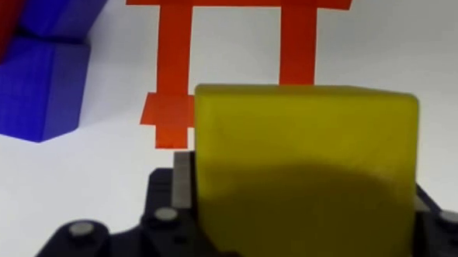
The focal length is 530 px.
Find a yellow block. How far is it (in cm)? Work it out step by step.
Position in the image: (303, 147)
Endpoints: (197, 192), (414, 195)
Apparent span = √((414 - 197)² + (195 - 192)²) = 217 px
Physical span ≈ 5.2 cm
Depth = focal length · physical span / apparent span = 530 · 5.2 / 217 = 12.7 cm
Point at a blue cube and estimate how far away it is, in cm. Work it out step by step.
Position in the image: (20, 97)
Endpoints: (13, 136), (27, 36)
Apparent span = √((27 - 13)² + (136 - 36)²) = 101 px
Physical span ≈ 4.9 cm
Depth = focal length · physical span / apparent span = 530 · 4.9 / 101 = 25.7 cm
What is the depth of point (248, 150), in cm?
12.8
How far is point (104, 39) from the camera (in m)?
0.298
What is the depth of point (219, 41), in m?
0.284
